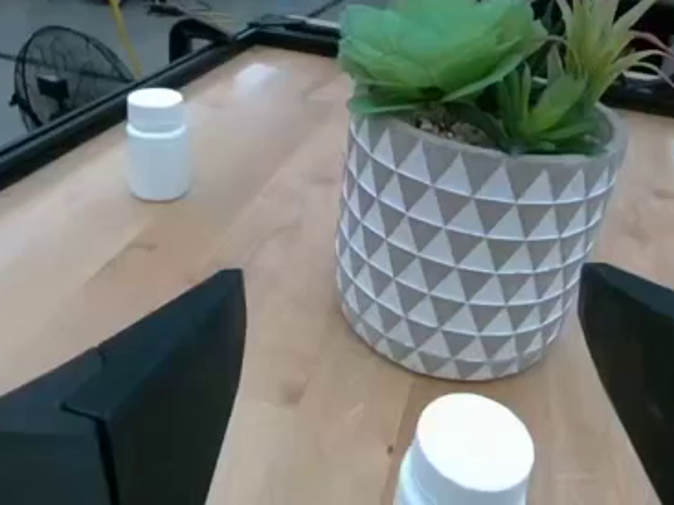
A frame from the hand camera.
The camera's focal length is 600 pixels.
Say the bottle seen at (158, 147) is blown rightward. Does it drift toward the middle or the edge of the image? the middle
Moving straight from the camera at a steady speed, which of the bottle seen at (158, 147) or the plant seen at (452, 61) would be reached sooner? the plant
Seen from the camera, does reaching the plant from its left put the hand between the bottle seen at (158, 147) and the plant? yes
